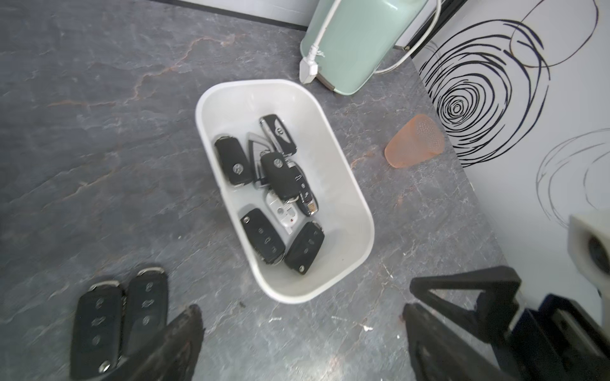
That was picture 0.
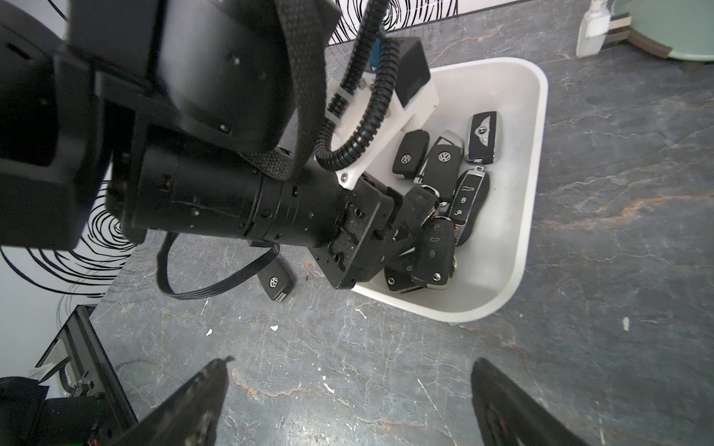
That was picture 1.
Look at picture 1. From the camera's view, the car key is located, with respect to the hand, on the right.
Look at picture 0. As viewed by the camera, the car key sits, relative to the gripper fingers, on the left.
